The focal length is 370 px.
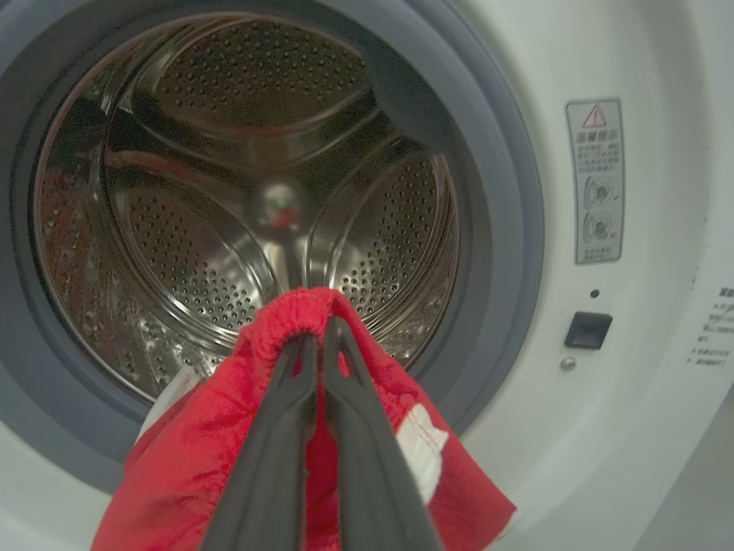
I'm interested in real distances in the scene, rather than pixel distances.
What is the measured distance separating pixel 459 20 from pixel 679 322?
0.18 metres

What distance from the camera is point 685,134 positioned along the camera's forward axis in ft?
0.60

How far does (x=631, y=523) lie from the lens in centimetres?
23.1

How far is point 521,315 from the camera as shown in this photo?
20.5 centimetres

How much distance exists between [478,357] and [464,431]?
0.05m

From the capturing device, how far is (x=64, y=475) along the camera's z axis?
0.667 ft

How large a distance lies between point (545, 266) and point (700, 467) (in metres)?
0.16

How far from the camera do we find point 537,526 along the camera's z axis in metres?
0.23

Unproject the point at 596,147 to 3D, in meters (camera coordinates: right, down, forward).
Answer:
(0.104, -0.058, 0.183)

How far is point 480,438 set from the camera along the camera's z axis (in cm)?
22.2

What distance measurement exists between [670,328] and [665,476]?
0.310ft

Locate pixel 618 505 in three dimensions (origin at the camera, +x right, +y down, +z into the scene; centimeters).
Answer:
(15.0, 13.8, 22.9)

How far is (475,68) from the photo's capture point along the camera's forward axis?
0.17m

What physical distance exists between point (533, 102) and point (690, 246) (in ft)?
0.35

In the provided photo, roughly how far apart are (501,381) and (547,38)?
0.17 meters

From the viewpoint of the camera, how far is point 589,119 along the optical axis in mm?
181

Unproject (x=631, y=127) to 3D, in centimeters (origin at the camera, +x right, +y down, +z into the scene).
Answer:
(11.9, -6.7, 18.4)

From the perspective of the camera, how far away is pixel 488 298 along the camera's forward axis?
0.660 feet
